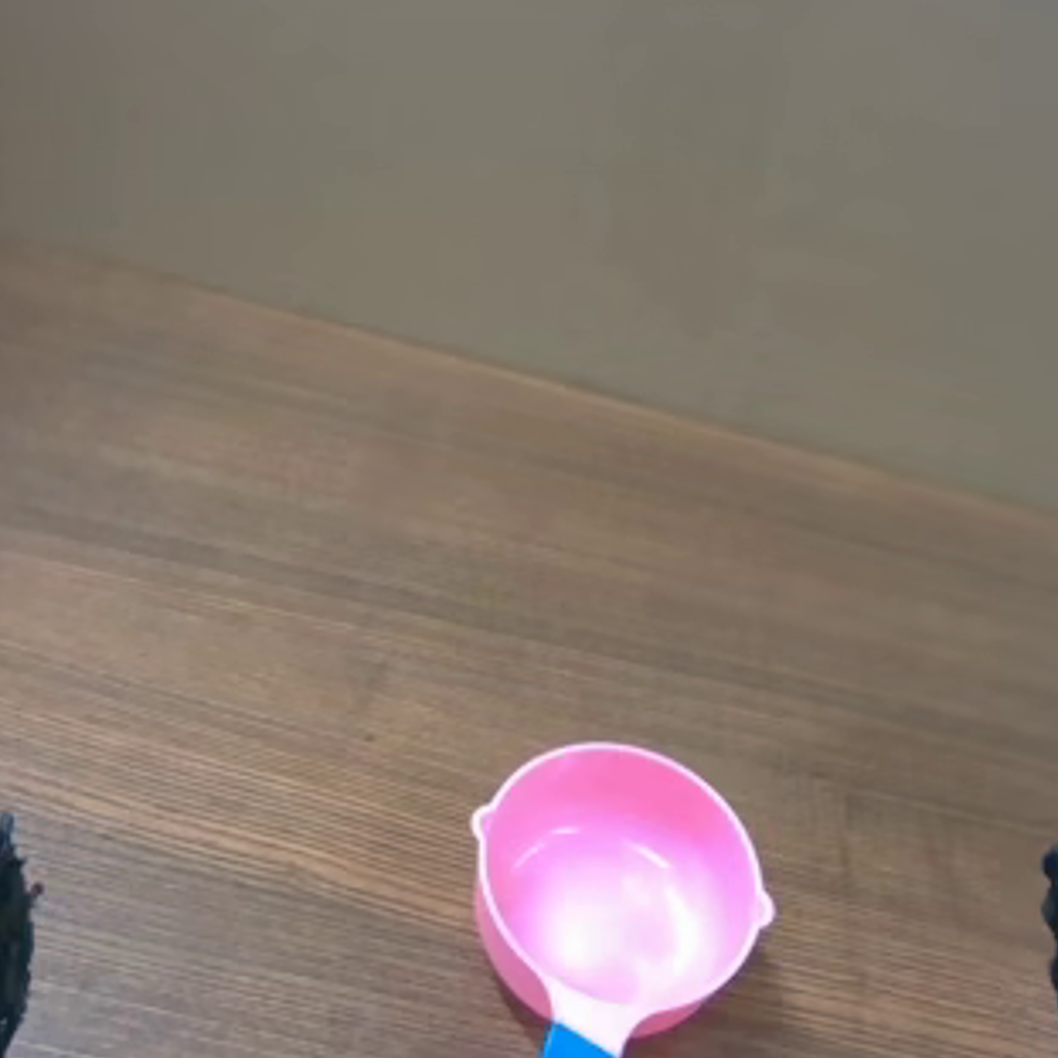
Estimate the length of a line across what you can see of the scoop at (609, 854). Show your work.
Real span ≈ 7.6 cm
Edges: (582, 746), (655, 1033)
Span in the image = √((655 - 582)² + (1033 - 746)²) = 296 px
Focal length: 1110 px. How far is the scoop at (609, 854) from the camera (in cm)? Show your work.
Depth = focal length × real span / span in the image = 1110 × 7.6 / 296 = 28.5 cm
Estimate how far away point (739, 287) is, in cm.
59.6
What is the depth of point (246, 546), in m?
0.422
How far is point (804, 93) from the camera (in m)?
0.548
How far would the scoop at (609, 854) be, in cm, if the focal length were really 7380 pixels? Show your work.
Depth = focal length × real span / span in the image = 7380 × 7.6 / 296 = 189.5 cm
